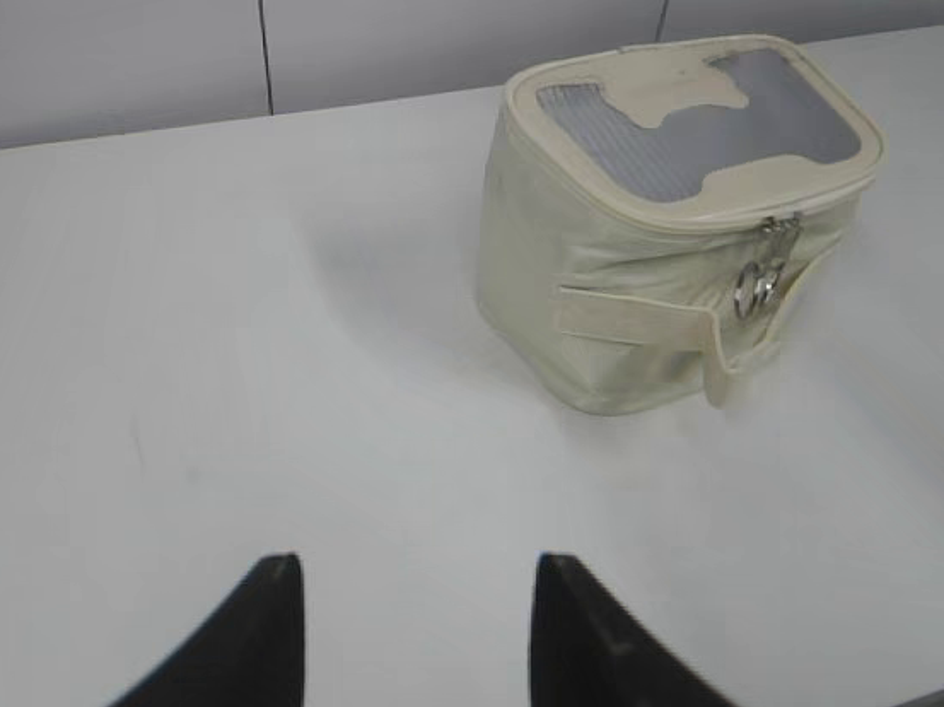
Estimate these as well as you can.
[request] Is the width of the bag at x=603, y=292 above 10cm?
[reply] Yes.
